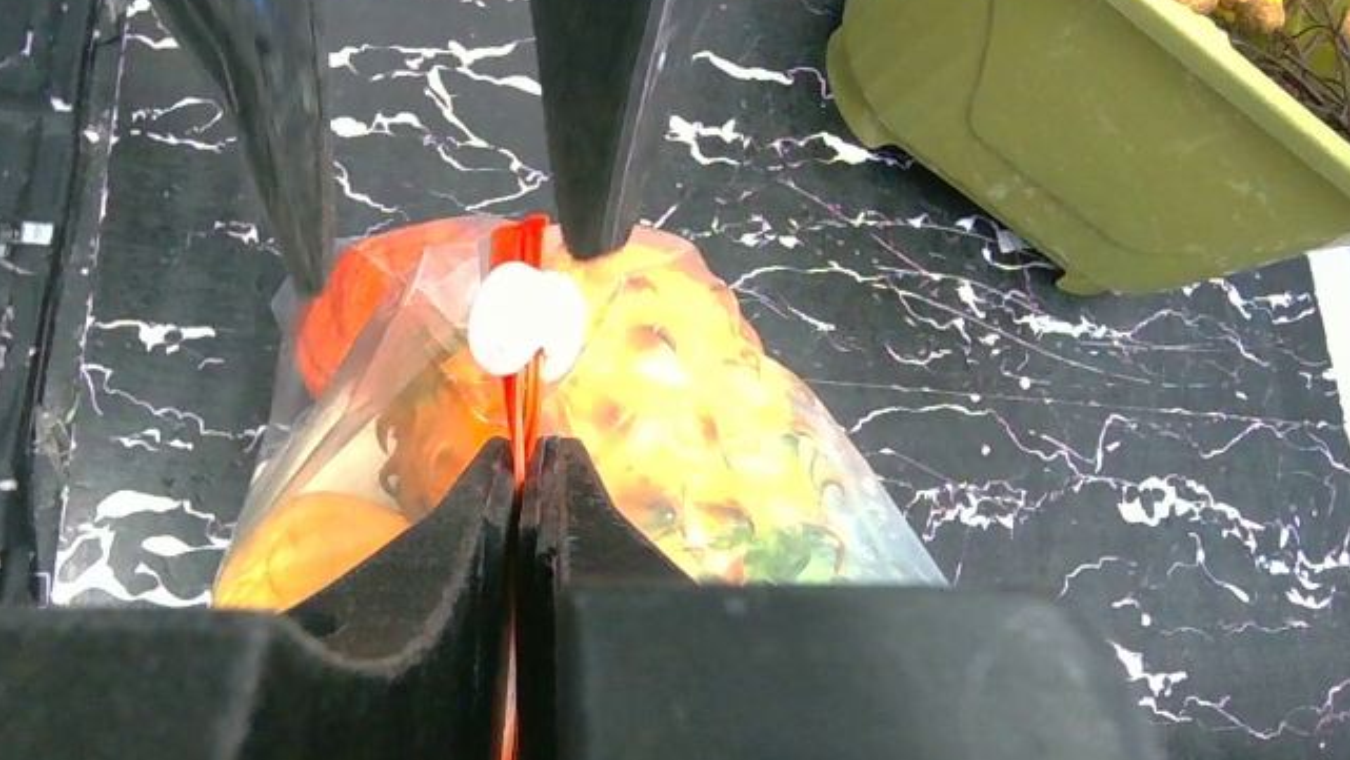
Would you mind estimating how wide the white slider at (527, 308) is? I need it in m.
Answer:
Close to 0.016 m.
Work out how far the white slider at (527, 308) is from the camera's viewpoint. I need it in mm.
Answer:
121 mm.
